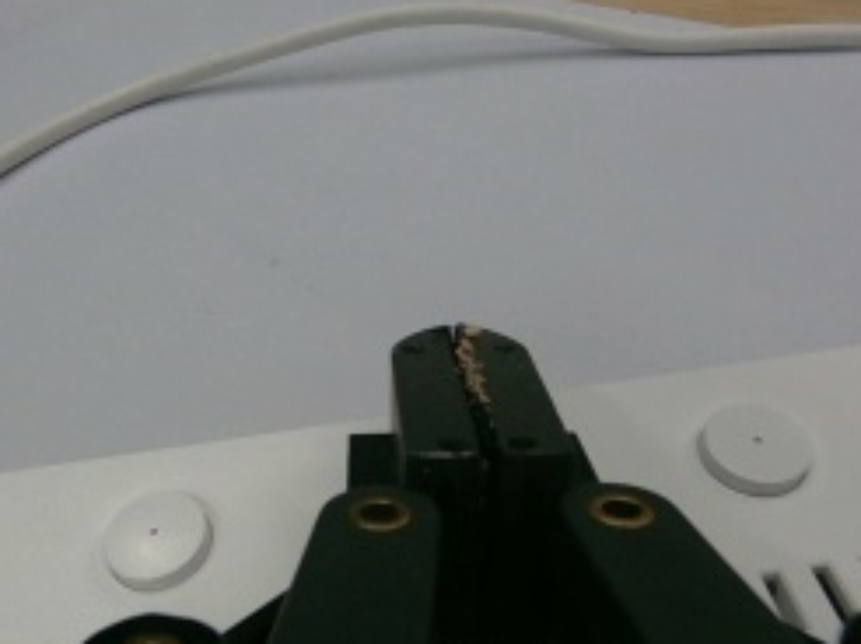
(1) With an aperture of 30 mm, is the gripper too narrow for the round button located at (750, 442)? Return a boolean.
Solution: false
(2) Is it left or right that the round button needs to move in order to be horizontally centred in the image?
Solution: left
